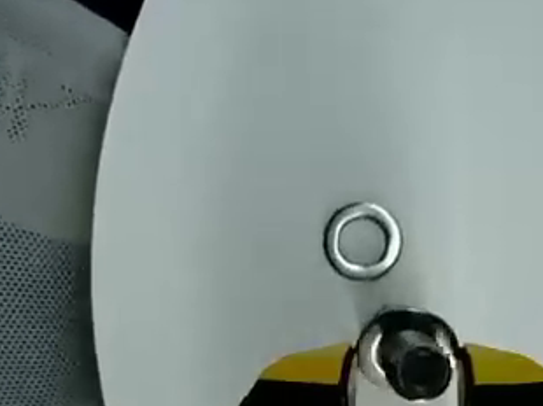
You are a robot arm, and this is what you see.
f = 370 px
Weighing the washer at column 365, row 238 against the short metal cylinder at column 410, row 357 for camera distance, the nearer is the short metal cylinder.
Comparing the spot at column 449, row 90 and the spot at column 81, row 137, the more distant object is the spot at column 81, row 137.
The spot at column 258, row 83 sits 19.4 centimeters from the camera.
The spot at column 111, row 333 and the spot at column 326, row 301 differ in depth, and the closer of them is the spot at column 326, row 301.
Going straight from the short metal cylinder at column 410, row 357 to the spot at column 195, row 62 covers 19.1 centimeters.
